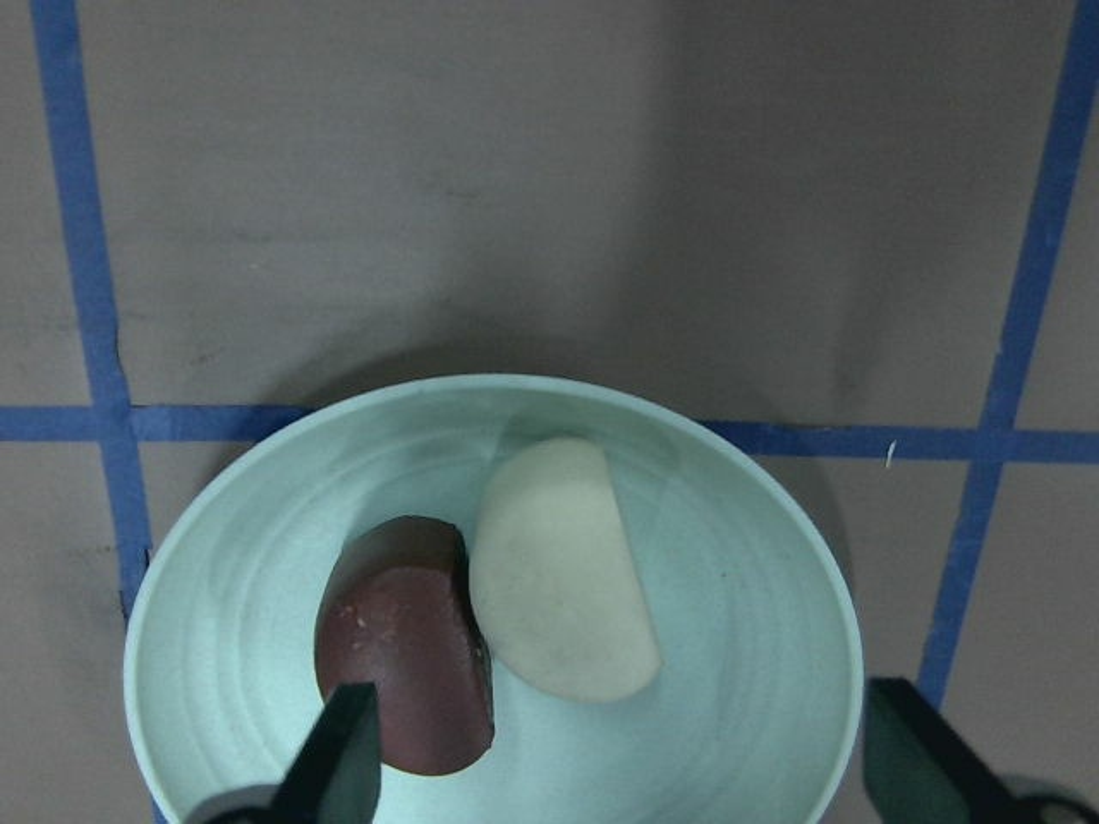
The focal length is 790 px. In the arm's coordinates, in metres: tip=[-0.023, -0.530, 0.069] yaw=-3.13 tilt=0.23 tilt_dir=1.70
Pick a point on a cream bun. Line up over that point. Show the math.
Cream bun: pixel (564, 572)
Going straight down, the gripper lands at: (603, 620)
Offset right in the picture ≈ -0.009 m
Offset up in the picture ≈ 0.012 m
Picture right, in the arm's axes = (cos(yaw), sin(yaw)) = (cos(-3.13), sin(-3.13)) = (-1.000, -0.012)
Picture up, in the arm's axes = (-sin(yaw), cos(yaw)) = (0.012, -1.000)
Move = offset right × picture right + offset up × picture up = -0.009 × (-1.000, -0.012) + 0.012 × (0.012, -1.000) = (0.009, -0.012) m
New position = tip + move = (-0.023, -0.530) + (0.009, -0.012) = (-0.014, -0.542) m
Distance to move = √(0.009² + (-0.012)²) = 0.015 m
Lined up to begin with (within 0.02 m)? 0.015 < 0.02, so yes
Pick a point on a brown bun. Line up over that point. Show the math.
Brown bun: pixel (407, 646)
Going straight down, the gripper lands at: (603, 620)
Offset right in the picture ≈ -0.046 m
Offset up in the picture ≈ -0.006 m
Picture right, in the arm's axes = (cos(yaw), sin(yaw)) = (cos(-3.13), sin(-3.13)) = (-1.000, -0.012)
Picture up, in the arm's axes = (-sin(yaw), cos(yaw)) = (0.012, -1.000)
Move = offset right × picture right + offset up × picture up = -0.046 × (-1.000, -0.012) + (-0.006) × (0.012, -1.000) = (0.046, 0.007) m
New position = tip + move = (-0.023, -0.530) + (0.046, 0.007) = (0.023, -0.523) m
Distance to move = √(0.046² + 0.007²) = 0.047 m
Lined up to begin with (within 0.02 m)? 0.047 ≥ 0.02, so no
